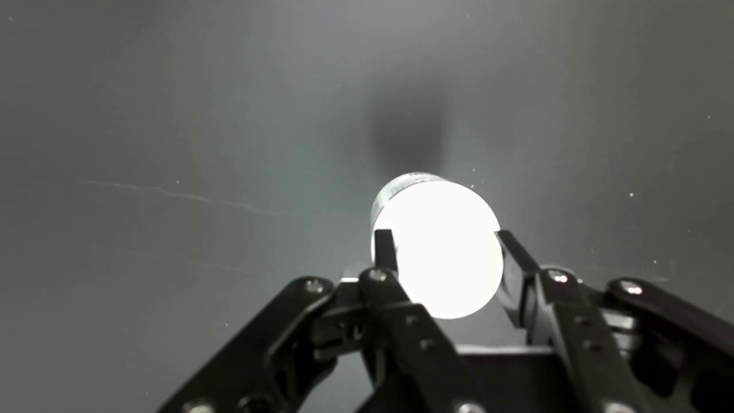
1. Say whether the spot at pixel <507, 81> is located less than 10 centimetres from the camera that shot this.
no
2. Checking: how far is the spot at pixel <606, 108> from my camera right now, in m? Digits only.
0.312
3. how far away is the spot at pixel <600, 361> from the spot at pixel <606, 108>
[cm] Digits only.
28.3
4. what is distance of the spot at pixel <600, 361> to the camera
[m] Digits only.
0.083
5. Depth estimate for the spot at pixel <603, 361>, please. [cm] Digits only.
8.3
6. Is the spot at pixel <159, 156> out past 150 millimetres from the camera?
yes
